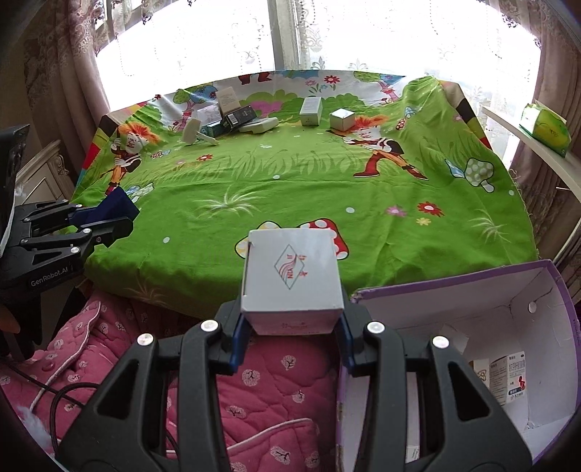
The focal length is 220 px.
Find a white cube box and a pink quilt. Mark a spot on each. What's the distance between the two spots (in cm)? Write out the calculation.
White cube box: at (291, 284), depth ≈ 8.8 cm
Pink quilt: at (277, 407), depth ≈ 15.3 cm
Gap in the image plane ≈ 14.1 cm
Depth gap = 15.3 - 8.8 = 6.5 cm
Straight-line distance = √(gap in the image plane² + depth gap²) = √(14.1² + 6.5²) = 15.5 cm
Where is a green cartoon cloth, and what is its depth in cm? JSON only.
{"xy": [416, 200], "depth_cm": 26.0}
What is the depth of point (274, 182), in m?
0.312
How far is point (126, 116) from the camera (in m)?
0.445
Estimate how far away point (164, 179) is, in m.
0.367
